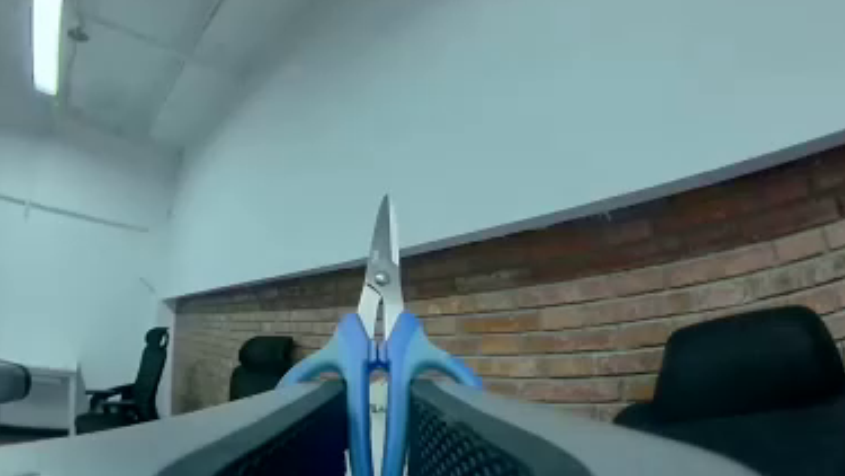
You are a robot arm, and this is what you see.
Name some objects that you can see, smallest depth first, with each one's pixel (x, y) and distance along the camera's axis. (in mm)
1. black office chair: [264, 362]; 1425 mm
2. black office chair: [134, 402]; 2039 mm

